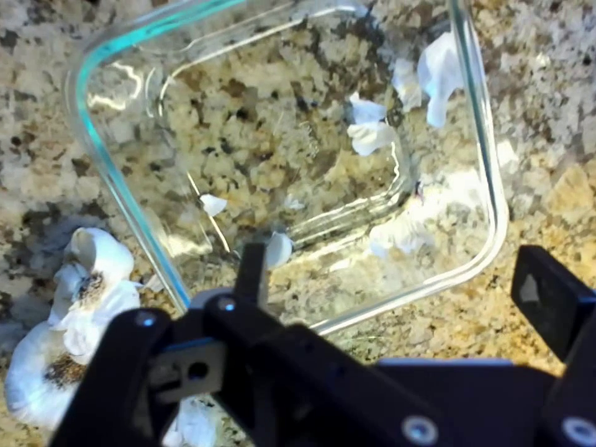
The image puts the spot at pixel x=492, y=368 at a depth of 94 millimeters.
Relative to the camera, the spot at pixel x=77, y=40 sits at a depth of 222 millimeters.
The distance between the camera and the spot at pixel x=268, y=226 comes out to 272 millimeters.
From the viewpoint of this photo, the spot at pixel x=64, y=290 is 237 millimeters away.
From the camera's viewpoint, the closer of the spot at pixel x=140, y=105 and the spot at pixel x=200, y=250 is the spot at pixel x=140, y=105.
